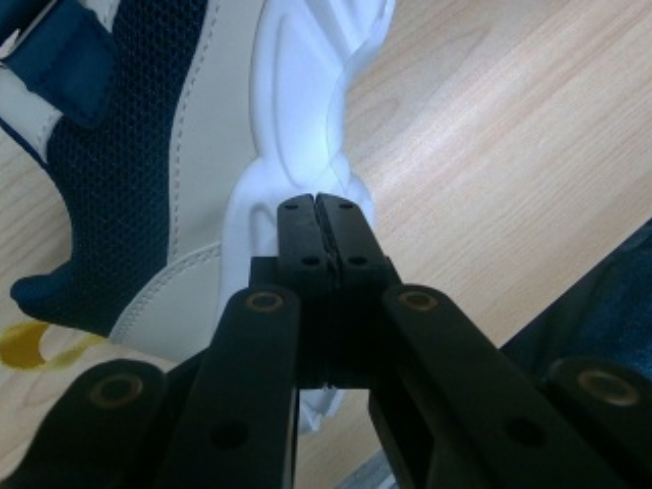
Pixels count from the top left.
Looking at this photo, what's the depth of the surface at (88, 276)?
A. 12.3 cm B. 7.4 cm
A.

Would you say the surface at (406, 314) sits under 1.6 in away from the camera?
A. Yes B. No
B.

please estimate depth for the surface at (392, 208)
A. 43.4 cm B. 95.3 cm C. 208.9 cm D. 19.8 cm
D.

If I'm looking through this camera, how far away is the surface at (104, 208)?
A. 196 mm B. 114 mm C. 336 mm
B.

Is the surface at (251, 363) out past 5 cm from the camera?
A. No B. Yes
B.

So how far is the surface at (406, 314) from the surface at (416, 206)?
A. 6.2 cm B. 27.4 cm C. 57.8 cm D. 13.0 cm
D.

